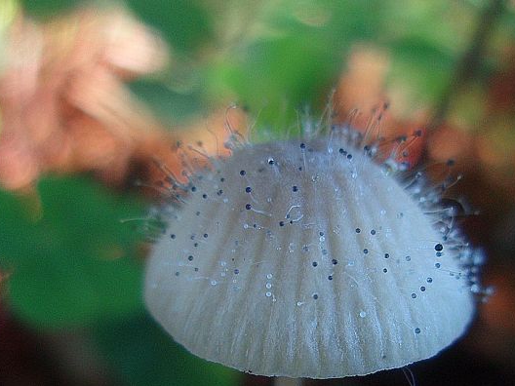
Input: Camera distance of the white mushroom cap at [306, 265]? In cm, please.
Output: 4.4 cm
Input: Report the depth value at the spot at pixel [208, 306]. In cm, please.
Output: 4.5 cm
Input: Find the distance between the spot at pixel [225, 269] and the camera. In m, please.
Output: 0.045 m
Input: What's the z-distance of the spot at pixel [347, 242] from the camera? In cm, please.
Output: 4.5 cm
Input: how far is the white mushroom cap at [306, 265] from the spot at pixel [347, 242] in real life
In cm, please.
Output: 0.2 cm
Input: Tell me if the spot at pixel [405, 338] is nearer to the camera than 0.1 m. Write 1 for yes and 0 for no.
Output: 1
